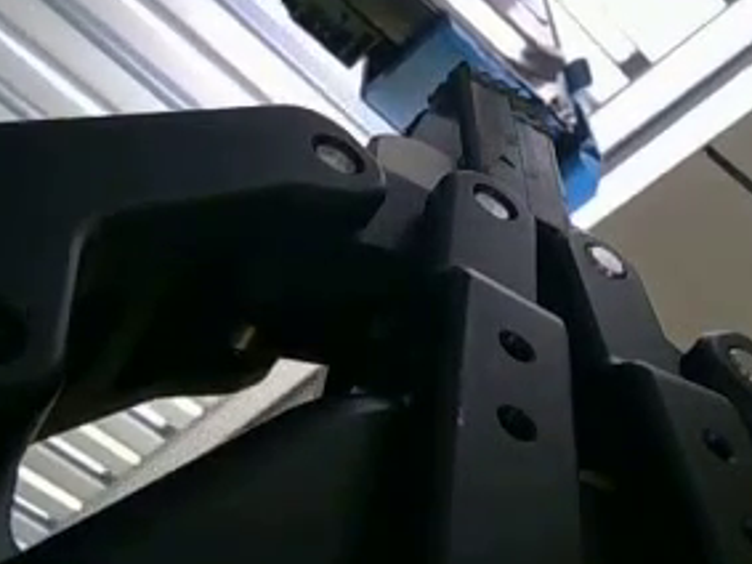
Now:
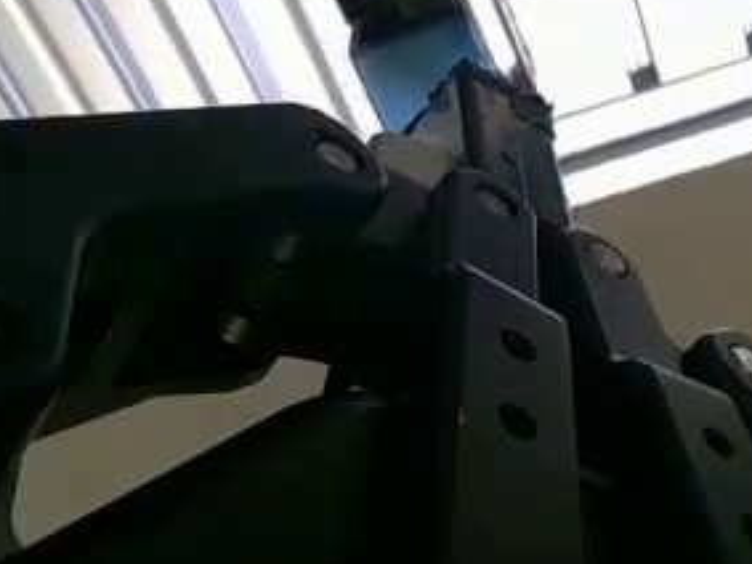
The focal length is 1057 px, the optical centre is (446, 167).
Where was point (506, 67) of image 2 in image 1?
[511, 59]
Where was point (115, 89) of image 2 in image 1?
hidden
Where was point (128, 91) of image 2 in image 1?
hidden
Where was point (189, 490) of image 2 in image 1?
on the gripper
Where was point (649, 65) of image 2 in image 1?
out of view
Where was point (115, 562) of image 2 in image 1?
on the gripper
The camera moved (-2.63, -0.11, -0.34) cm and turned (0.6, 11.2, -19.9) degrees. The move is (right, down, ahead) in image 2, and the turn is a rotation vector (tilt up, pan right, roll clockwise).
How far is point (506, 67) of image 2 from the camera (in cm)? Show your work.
Match in image 1: (511, 59)
Lens distortion: small
Corrected for the turn = (511, 59) rotated by (-0.6, -11.2, 19.9) degrees = (339, 63)
Parallax in x = 339 − 506 = -167 px
Pixels from centre = 339 − 446 = -107 px
Depth = (focal length × move right − pixels from centre × move ahead) ÷ parallax = (1057 × (-2.63) − (-107) × (-0.34)) ÷ (-167) = (-2779.91 − 36.38) ÷ (-167) = -2816.29 ÷ (-167) = 16.9 cm
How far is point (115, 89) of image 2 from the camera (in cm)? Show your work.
Match in image 1: hidden, so can't triangulate
Depth by eye ≈ 34.8 cm
